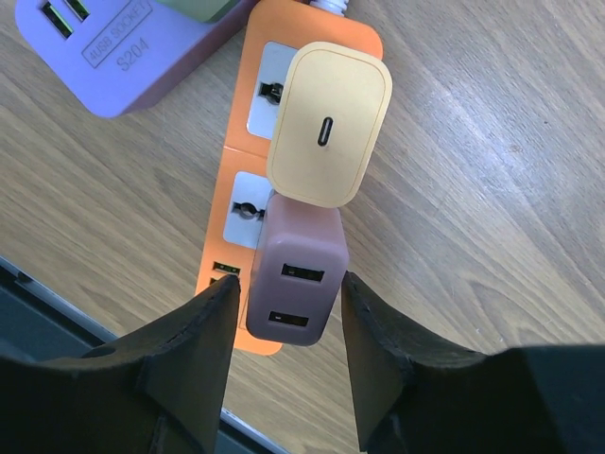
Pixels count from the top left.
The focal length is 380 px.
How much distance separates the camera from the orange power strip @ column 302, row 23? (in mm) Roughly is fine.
roughly 128 mm
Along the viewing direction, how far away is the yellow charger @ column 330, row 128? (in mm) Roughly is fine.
roughly 102 mm
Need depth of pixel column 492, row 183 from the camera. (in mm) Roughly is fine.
roughly 180 mm
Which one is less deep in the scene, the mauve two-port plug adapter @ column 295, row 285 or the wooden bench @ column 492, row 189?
the mauve two-port plug adapter
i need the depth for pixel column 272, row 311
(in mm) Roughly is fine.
roughly 125 mm
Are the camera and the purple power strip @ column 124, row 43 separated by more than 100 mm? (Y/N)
Y
